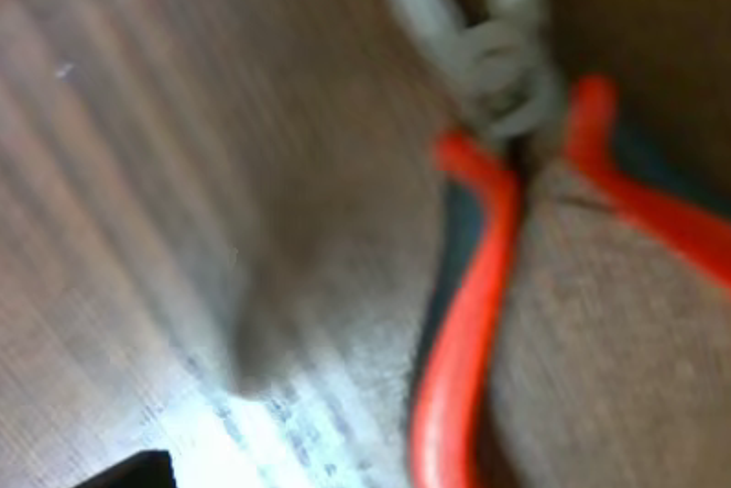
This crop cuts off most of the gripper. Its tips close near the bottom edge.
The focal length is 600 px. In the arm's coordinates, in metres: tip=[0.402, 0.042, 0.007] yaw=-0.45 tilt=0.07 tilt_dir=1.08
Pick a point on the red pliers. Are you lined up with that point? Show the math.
Red pliers: at (466, 305)
Spot straight below the gripper: (455, 451)
Offset right in the picture: about 0.001 m
Offset up in the picture: about 0.027 m
Picture right, in the arm's axes = (cos(yaw), sin(yaw)) = (cos(-0.45), sin(-0.45)) = (0.900, -0.435)
Picture up, in the arm's axes = (-sin(yaw), cos(yaw)) = (0.435, 0.900)
Move = offset right * picture right + offset up * picture up = 0.001 * (0.900, -0.435) + 0.027 * (0.435, 0.900) = (0.013, 0.024) m
New position = tip + move = (0.402, 0.042) + (0.013, 0.024) = (0.415, 0.066) m
Length of the move = sqrt(0.013^2 + 0.024^2) = 0.027 m
Lined up (within 0.02 m)? 0.027 >= 0.02, so no
